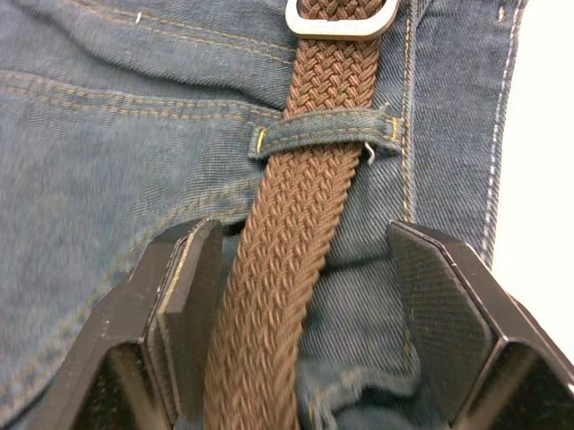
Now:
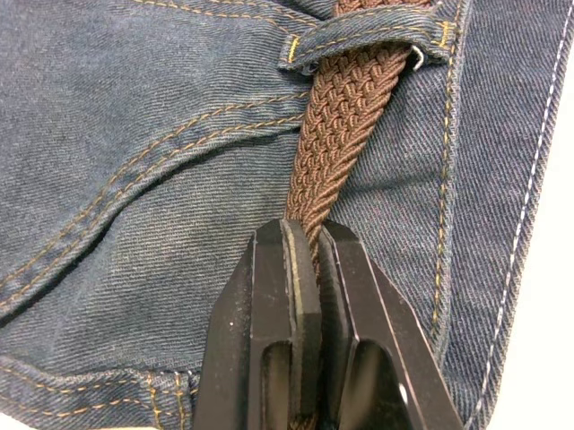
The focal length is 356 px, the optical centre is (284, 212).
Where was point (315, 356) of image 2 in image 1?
on the gripper
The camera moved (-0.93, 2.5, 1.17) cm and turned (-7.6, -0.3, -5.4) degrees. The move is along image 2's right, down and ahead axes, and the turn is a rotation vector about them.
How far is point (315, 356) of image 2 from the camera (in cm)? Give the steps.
In image 1: it moves with the camera, so can't triangulate
Depth: about 6.4 cm
